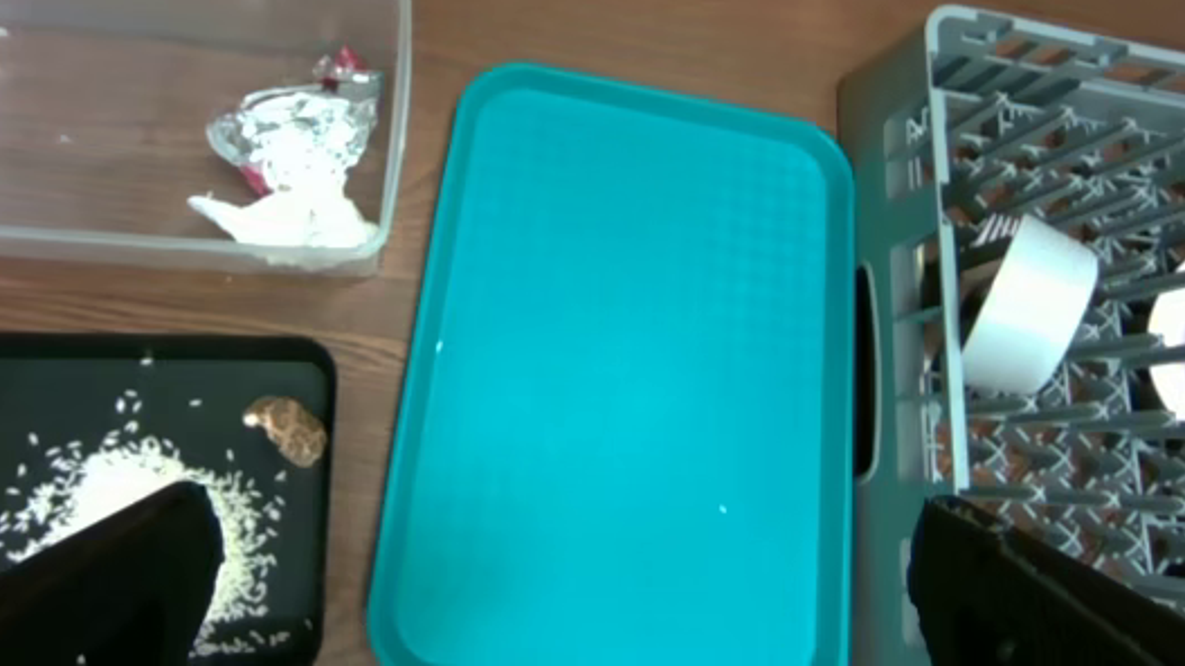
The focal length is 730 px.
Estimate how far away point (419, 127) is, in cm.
51.7
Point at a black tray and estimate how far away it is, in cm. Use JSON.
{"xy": [32, 383], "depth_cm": 42.5}
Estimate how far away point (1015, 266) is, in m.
0.420
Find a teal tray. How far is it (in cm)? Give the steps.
Pixel: (617, 523)
Edges: (410, 365), (851, 369)
Apparent size = √((851 − 410)² + (369 − 365)²) = 441 px
Physical size ≈ 30.5 cm
Depth = focal length × physical size ÷ apparent size = 730 × 30.5 ÷ 441 = 50.5 cm
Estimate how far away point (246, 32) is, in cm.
48.6
